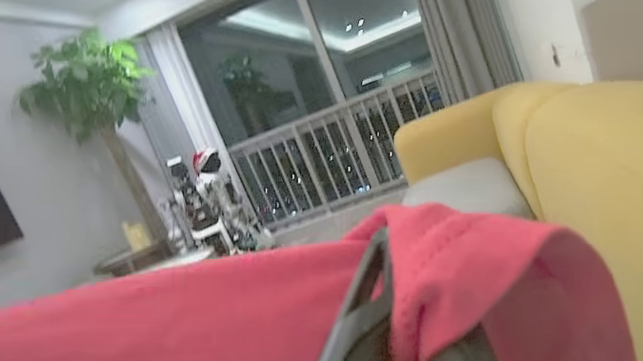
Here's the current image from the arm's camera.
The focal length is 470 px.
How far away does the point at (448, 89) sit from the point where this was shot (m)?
3.54 m

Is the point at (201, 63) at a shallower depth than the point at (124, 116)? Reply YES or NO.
NO

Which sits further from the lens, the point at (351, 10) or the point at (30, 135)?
the point at (351, 10)

